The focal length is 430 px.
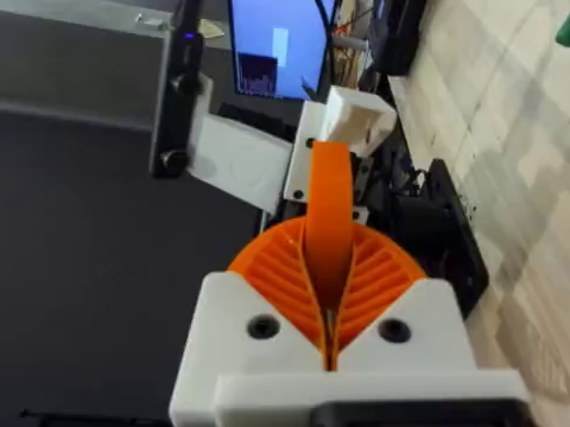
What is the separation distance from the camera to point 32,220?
98.79 inches

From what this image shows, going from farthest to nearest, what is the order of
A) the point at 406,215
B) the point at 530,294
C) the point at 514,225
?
the point at 406,215 > the point at 514,225 > the point at 530,294

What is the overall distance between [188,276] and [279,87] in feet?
3.623

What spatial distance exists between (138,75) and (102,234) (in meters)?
1.134

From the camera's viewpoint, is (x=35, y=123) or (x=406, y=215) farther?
(x=35, y=123)

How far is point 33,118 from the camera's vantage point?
315.2cm

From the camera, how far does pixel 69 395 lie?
1845mm

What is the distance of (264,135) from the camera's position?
0.348m

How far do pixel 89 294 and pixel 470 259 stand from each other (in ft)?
7.041

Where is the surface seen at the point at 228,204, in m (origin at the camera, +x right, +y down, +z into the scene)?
(-0.345, -0.056, 2.714)

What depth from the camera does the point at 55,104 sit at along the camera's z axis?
315.8 centimetres

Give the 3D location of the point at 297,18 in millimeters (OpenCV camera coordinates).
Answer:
(45, -697, 1534)

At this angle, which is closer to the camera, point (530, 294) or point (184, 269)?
point (530, 294)

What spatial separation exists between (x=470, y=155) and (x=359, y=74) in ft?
4.269

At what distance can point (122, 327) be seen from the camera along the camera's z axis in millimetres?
2085

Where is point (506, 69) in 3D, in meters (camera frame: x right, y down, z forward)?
(0.211, -0.138, 0.397)

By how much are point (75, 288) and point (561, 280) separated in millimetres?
2303

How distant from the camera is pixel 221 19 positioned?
2.986 metres

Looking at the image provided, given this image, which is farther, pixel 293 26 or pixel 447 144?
pixel 293 26

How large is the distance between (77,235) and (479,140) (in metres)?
2.427

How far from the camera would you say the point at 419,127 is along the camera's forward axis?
0.632m

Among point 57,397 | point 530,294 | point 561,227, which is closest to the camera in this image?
point 561,227

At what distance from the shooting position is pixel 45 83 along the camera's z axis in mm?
3069
